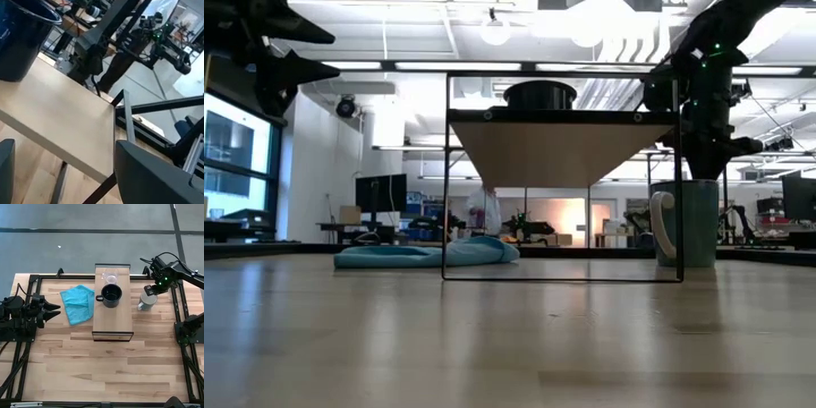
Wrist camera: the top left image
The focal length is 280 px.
Tell me how far into the scene the shelf near column 25, row 96 sits, measured from the camera. Roughly is fine. Reply in plain English.
Answer: 32 centimetres from the camera.
Tell me how far into the scene the spot at column 32, row 60 sits, measured from the camera. Roughly is fine. Reply in plain English.
Answer: 33 centimetres from the camera.
Tell me how far into the scene the spot at column 180, row 199 sits, measured from the camera. Roughly is fine. Reply in plain English.
Answer: 7 centimetres from the camera.
Tell me how far into the scene the spot at column 80, row 23 sits, measured from the camera. Roughly is fine. Reply in plain English.
Answer: 179 centimetres from the camera.
Tell me how far into the scene the spot at column 47, row 198 sits, measured from the camera. Roughly is fine. Reply in plain English.
Answer: 42 centimetres from the camera.
Tell me how far into the scene the spot at column 66, row 88 sits, measured from the camera. Roughly is fine. Reply in plain English.
Answer: 41 centimetres from the camera.
